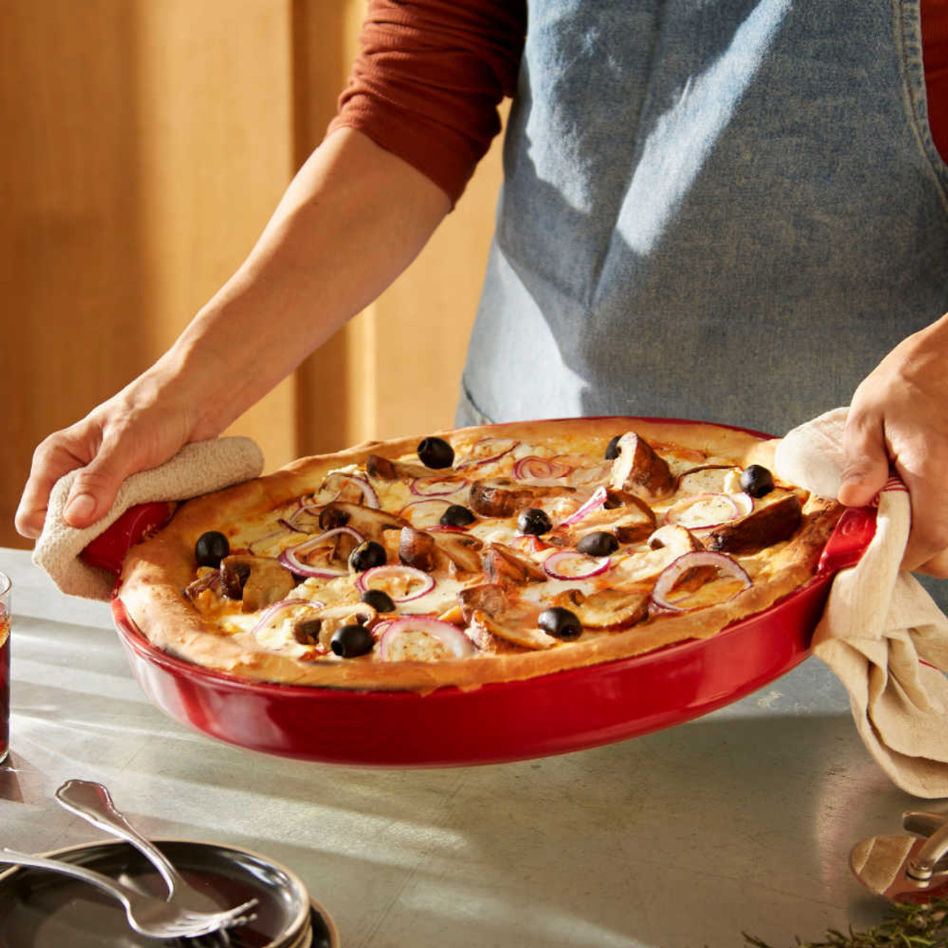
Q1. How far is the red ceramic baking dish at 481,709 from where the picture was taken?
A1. 30.6 inches

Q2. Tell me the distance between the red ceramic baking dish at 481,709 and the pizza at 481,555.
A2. 6.3 inches

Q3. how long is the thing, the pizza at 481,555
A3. 13.5 inches

